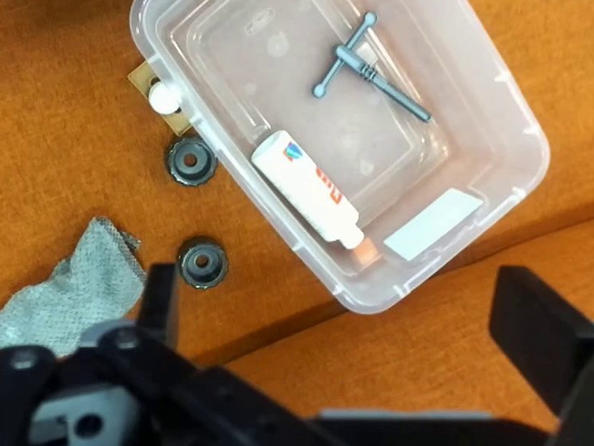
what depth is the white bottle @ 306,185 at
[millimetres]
645 mm

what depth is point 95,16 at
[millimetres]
604 mm

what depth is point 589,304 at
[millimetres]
669 mm

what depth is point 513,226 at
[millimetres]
792 mm

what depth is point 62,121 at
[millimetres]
609 mm

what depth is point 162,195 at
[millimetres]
654 mm

